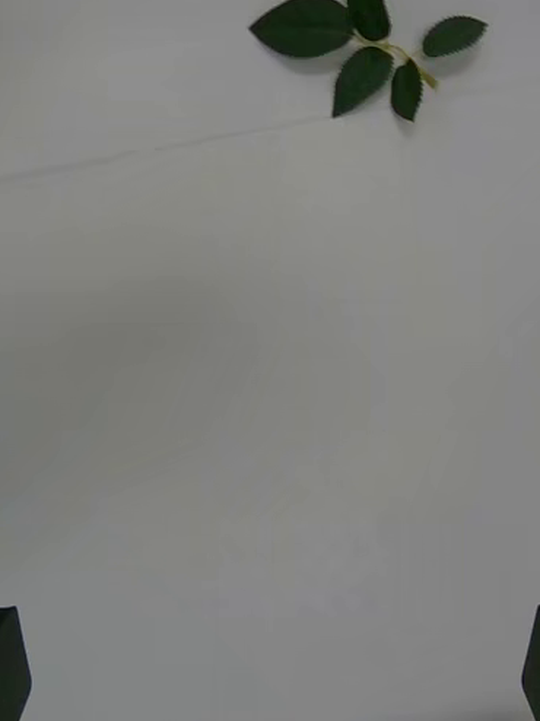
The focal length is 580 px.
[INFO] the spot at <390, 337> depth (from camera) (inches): 15.1
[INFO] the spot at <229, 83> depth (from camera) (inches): 16.1
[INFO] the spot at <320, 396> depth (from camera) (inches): 15.1
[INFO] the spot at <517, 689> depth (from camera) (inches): 14.1
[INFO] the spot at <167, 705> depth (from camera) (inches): 14.6
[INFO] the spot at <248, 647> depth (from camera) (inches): 14.6
